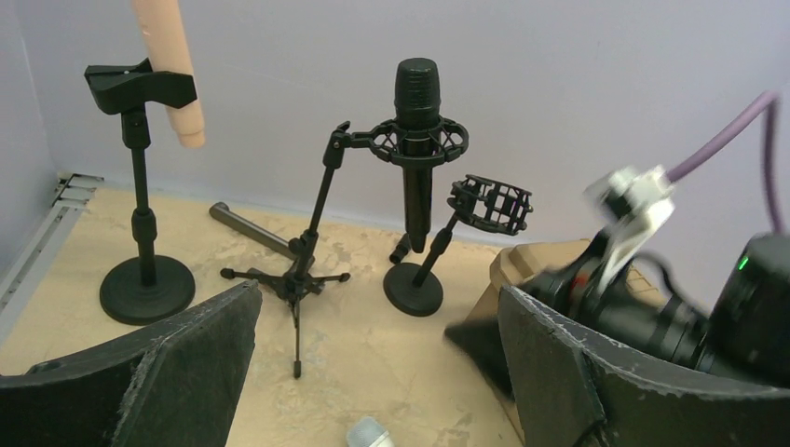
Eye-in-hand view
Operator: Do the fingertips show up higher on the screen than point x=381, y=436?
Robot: yes
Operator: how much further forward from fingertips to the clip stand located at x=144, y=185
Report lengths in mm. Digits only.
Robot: 232
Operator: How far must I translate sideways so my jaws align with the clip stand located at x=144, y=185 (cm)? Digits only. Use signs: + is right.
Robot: -26.3
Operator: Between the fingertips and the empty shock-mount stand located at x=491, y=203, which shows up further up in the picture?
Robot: the empty shock-mount stand located at x=491, y=203
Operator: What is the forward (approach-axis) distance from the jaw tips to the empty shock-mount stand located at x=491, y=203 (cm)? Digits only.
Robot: 27.0
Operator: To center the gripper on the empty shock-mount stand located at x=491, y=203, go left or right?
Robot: right
